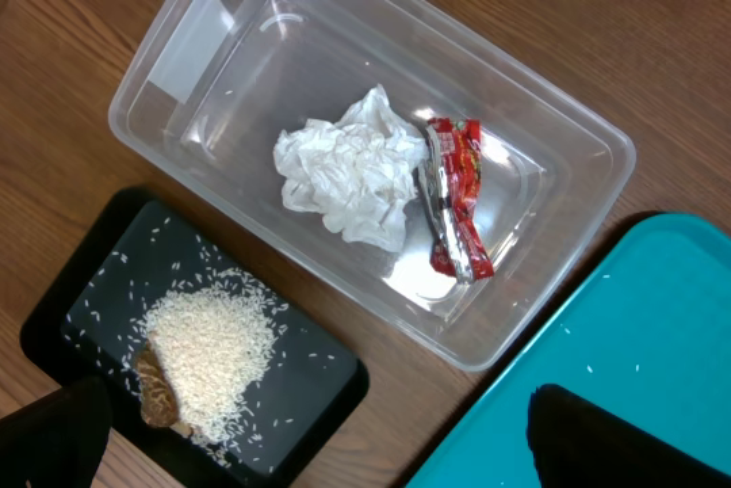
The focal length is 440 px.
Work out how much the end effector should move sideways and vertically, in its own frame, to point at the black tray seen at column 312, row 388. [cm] left 0.9 cm / down 22.7 cm
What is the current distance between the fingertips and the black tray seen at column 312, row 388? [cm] 32.8 cm
